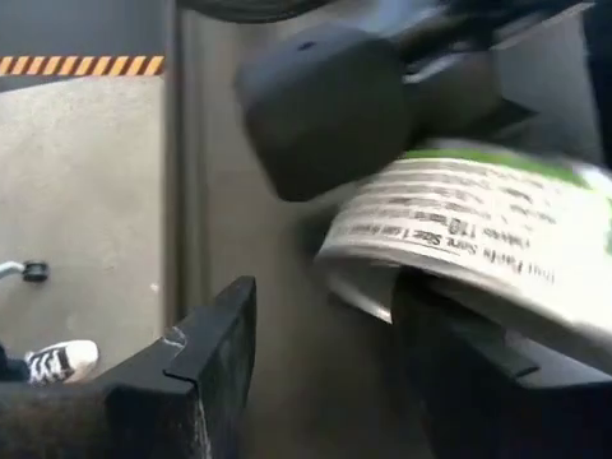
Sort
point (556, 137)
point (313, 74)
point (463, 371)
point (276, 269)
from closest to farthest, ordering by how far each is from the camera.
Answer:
1. point (463, 371)
2. point (313, 74)
3. point (556, 137)
4. point (276, 269)

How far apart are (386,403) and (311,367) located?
31mm

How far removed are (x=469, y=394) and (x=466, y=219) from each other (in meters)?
0.034

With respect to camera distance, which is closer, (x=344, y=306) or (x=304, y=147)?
(x=304, y=147)

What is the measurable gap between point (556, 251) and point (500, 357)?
0.093ft

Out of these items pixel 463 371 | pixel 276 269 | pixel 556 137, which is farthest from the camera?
pixel 276 269

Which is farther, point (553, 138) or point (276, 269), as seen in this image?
point (276, 269)

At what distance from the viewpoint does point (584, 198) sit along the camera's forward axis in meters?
0.086

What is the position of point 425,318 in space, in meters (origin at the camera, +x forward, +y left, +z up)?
(0.085, -0.024, -0.018)

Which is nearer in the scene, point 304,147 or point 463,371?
point 463,371

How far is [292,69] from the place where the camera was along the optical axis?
9.7 cm

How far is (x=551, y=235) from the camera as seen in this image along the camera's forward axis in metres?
0.082

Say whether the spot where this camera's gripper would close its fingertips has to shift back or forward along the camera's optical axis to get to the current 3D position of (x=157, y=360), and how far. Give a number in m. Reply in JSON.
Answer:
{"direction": "back", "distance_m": 0.047}

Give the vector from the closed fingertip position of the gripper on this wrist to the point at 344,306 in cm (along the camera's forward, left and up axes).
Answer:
(6.0, -0.8, -1.3)

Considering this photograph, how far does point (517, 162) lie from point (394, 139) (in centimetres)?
2.7

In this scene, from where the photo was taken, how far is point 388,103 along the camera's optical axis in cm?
9.6

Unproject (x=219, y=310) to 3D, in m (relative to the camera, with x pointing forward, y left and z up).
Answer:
(0.081, 0.017, -0.016)

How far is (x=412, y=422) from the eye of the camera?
151 mm

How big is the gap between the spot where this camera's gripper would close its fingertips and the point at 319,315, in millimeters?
62

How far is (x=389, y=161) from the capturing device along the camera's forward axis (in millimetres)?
103

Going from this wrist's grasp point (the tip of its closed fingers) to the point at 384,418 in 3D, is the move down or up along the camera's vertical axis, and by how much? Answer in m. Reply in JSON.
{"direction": "down", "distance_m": 0.051}

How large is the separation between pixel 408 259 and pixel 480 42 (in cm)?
5.6

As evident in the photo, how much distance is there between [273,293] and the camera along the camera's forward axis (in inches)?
6.89

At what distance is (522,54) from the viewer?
146 millimetres

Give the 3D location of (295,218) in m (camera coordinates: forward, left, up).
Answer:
(0.186, 0.005, 0.005)

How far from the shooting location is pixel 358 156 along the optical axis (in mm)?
101

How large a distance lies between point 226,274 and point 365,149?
0.102 meters
